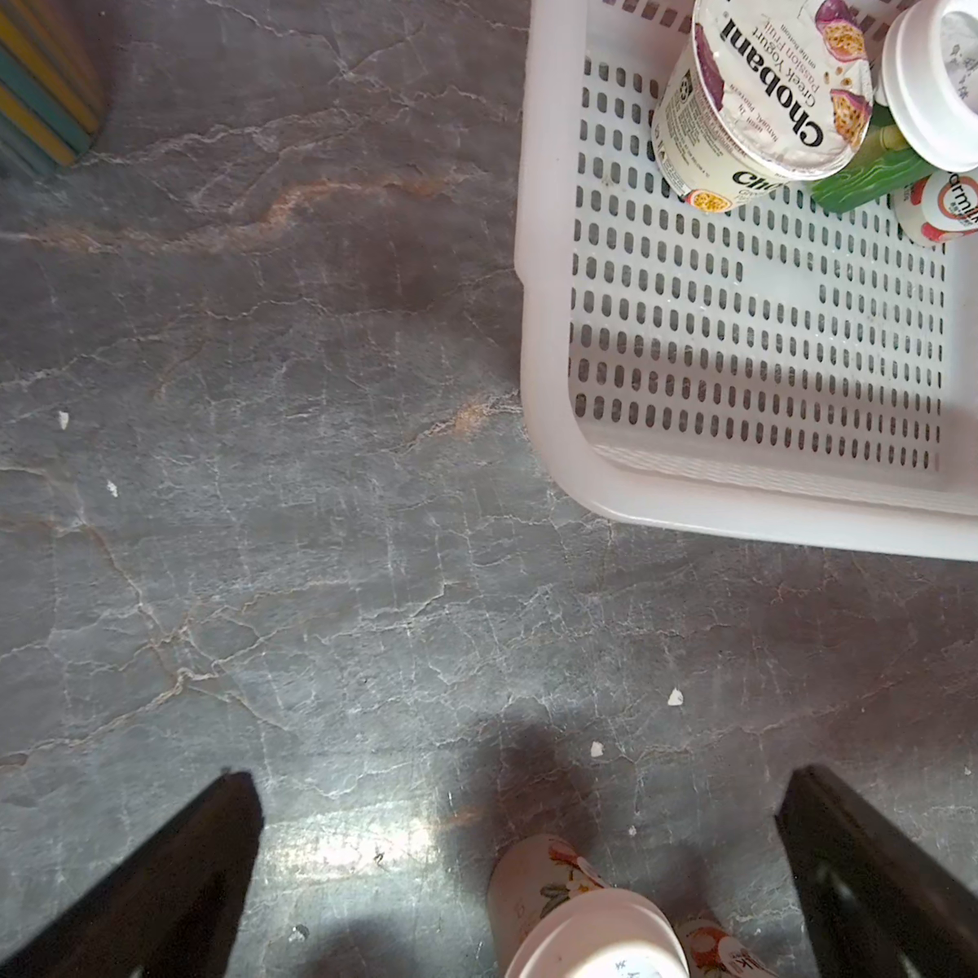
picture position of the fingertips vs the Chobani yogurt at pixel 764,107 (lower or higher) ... lower
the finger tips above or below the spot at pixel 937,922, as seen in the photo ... above
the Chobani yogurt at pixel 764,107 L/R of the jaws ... right
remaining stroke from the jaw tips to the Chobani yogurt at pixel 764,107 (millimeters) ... 214
